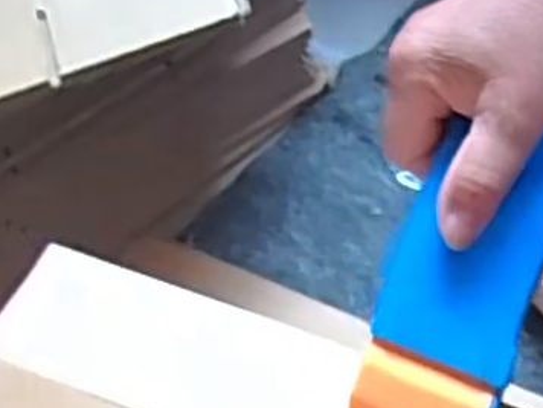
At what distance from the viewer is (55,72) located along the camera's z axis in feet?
2.231

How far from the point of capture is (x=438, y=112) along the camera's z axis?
1.374 ft

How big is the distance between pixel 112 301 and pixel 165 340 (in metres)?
0.037

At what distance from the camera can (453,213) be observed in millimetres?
402

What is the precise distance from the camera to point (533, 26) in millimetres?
386

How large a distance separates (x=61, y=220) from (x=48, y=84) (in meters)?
0.184

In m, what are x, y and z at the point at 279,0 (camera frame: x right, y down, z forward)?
(0.007, -0.165, 0.830)

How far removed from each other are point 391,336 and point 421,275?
0.091ft

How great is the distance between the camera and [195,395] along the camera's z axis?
0.486 meters

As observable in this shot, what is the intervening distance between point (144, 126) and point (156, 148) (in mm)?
22

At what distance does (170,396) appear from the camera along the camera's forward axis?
49.0 centimetres

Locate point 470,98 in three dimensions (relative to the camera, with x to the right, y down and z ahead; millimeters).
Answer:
(81, -42, 408)

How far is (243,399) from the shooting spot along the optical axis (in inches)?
18.84

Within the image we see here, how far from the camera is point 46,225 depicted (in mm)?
838

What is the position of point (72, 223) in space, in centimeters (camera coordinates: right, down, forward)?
(-15.3, 1.4, 84.5)

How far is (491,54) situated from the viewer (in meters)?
0.391
